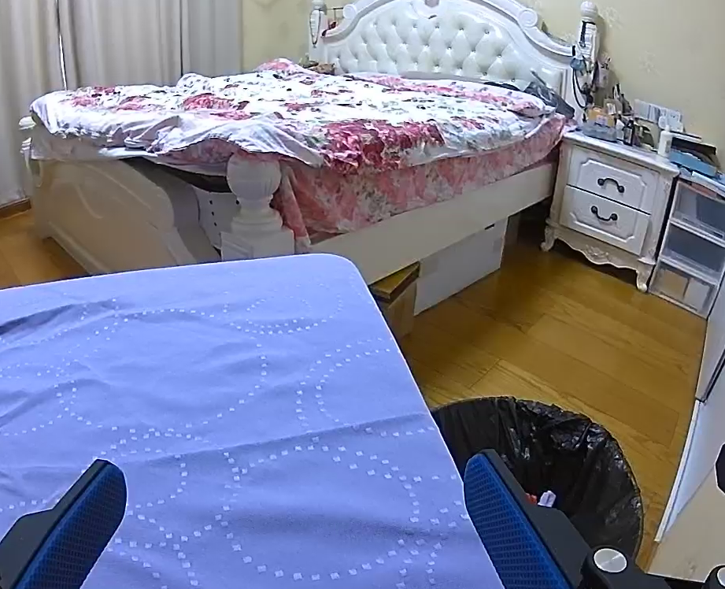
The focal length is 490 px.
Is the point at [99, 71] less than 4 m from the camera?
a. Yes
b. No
a.
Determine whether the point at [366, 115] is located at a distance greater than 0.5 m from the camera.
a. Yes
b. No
a.
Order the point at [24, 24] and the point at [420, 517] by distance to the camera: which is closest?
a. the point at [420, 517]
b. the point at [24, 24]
a.
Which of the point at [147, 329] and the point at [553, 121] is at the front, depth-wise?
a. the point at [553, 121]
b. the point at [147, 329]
b.
